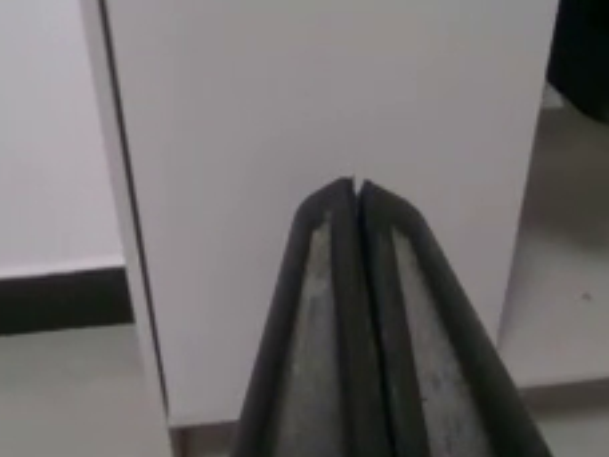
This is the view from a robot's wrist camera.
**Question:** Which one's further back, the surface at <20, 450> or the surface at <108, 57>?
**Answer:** surface at <20, 450>

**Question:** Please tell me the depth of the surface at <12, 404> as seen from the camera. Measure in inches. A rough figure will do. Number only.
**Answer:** 29

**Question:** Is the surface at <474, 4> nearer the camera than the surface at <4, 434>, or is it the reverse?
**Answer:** surface at <474, 4>

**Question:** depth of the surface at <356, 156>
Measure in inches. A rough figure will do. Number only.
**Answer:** 18

